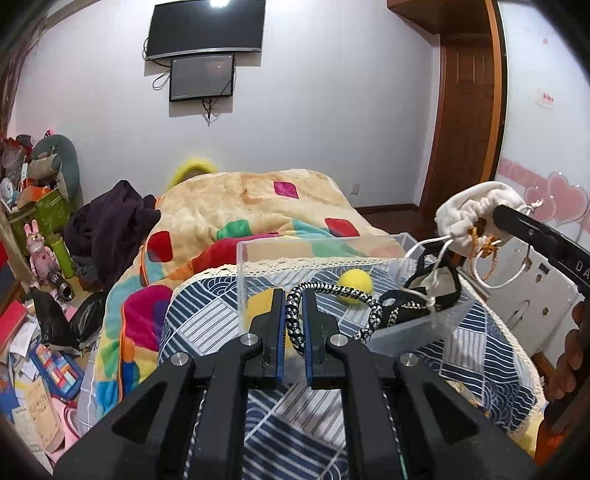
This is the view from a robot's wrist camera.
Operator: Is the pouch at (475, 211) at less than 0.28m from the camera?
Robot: Yep
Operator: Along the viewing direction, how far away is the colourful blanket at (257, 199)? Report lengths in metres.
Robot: Approx. 0.674m
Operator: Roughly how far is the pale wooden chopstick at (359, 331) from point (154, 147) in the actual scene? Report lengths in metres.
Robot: I don't see any pale wooden chopstick in this image.
